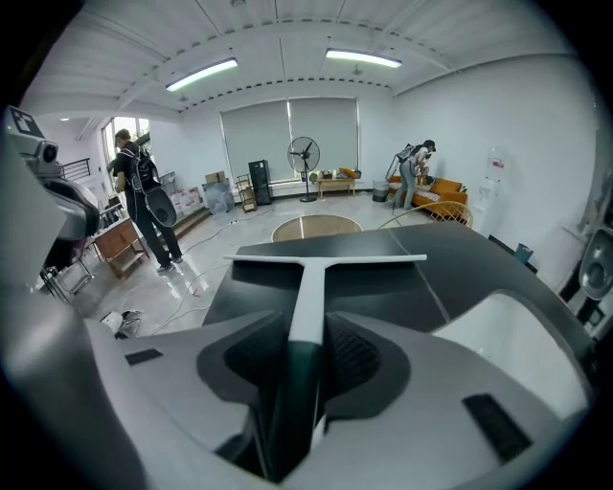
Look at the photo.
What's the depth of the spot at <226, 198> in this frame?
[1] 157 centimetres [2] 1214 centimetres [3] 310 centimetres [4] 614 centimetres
[3]
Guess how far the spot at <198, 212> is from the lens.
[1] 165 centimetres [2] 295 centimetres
[2]
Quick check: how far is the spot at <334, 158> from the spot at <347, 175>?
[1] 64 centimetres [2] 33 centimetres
[1]
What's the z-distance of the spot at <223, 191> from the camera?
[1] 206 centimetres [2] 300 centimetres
[2]
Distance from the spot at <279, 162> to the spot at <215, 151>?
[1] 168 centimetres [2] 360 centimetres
[1]
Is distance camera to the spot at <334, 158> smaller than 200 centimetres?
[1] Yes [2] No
[2]
